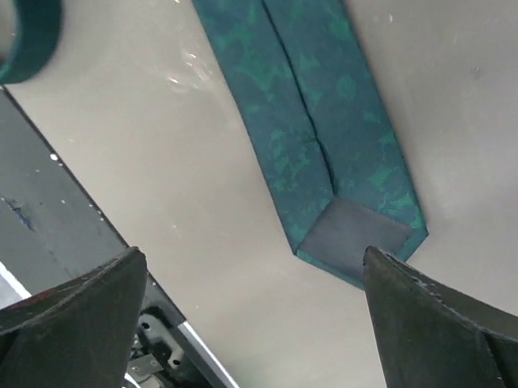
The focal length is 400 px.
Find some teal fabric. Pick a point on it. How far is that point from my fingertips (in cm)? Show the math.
Where the fingertips would meet: at (254, 256), depth ≈ 14.9 cm
Teal fabric: at (275, 19), depth ≈ 19.1 cm
Ahead = object depth - fingertip depth = 19.1 - 14.9 = 4.2 cm
Right of the fingertips ≈ 0.9 cm
Down from the fingertips ≈ -11.0 cm
Total distance = √(ahead² + right² + down²) = √(4.2² + 0.9² + (-11.0)²) = 11.8 cm
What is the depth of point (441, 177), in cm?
20.7
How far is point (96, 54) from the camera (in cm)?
22.4
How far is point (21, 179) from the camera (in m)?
0.274
